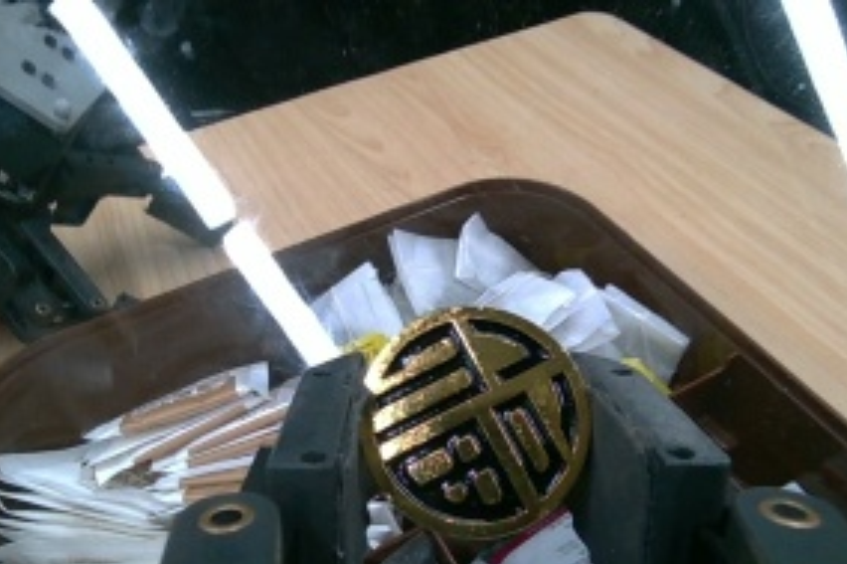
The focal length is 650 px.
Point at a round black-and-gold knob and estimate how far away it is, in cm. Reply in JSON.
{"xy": [475, 422], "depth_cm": 9.2}
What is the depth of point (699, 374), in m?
0.241
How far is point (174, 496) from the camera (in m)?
0.211
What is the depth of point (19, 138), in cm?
24.3
